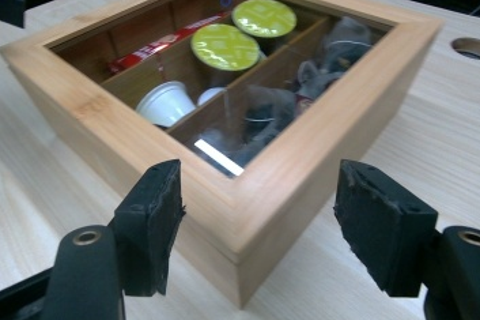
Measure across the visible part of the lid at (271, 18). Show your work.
Physical size ≈ 5.4 cm
Edges: (233, 18), (295, 18)
Apparent size = 295 - 233 = 62 px
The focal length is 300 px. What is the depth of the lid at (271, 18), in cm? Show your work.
Depth = focal length * physical size / apparent size = 300 * 5.4 / 62 = 26.1 cm
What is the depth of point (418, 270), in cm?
7.0
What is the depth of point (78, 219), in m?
0.218
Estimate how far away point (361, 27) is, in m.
0.231
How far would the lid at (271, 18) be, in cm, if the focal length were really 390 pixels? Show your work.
Depth = focal length * physical size / apparent size = 390 * 5.4 / 62 = 34.0 cm
